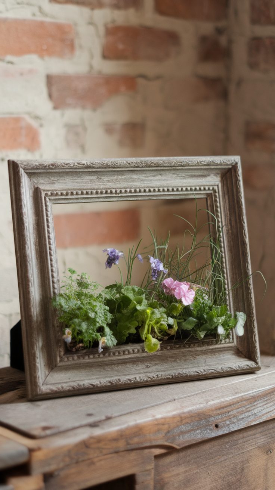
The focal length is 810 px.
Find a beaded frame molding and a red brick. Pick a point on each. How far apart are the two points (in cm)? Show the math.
Beaded frame molding: at (45, 278), depth ≈ 141.3 cm
Red brick: at (86, 89), depth ≈ 174.7 cm
Difference in the image plane ≈ 39.5 cm
Depth difference = 174.7 - 141.3 = 33.4 cm
Distance = √(difference in the image plane² + depth difference²) = √(39.5² + 33.4²) = 51.7 cm
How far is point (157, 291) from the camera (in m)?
1.513
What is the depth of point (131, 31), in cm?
179.3
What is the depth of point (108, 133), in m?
1.785
